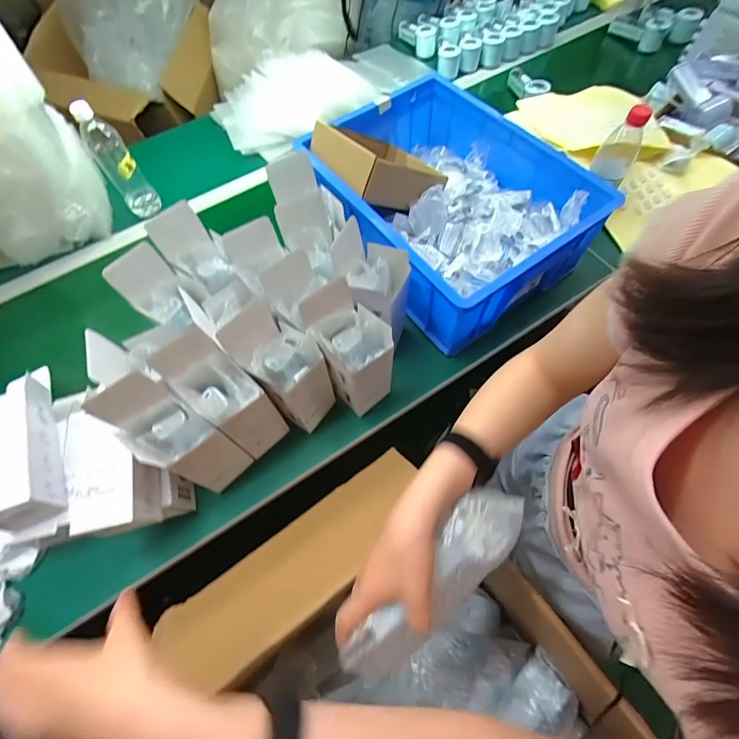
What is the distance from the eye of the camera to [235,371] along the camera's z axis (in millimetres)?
499

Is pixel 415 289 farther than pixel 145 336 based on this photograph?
Yes

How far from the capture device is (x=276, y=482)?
0.616 m

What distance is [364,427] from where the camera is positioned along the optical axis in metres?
0.642

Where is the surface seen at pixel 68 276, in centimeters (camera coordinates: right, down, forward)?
(-67.9, -21.0, 86.5)

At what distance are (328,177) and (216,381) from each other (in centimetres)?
39.8

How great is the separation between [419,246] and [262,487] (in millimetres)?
499

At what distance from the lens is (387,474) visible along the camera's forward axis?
58.5cm

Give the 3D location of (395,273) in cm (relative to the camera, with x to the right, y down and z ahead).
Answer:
(4.0, -14.5, 57.6)

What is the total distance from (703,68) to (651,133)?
179 mm

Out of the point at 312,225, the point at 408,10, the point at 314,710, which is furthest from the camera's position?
the point at 408,10

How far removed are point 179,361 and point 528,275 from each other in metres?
0.487

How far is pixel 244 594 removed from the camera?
51.1 centimetres

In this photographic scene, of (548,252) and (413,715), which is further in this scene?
(548,252)

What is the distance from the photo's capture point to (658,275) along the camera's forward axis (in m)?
0.200

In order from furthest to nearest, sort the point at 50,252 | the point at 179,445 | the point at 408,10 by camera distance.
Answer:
the point at 408,10, the point at 50,252, the point at 179,445

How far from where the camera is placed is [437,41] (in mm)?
1007

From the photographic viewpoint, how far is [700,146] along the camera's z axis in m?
0.728

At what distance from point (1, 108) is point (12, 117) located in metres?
0.019

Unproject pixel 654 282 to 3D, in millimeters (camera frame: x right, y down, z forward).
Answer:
(150, -46, 201)

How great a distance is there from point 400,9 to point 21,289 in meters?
1.223

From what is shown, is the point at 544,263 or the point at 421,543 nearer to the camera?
the point at 421,543

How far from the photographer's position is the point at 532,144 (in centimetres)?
67.9
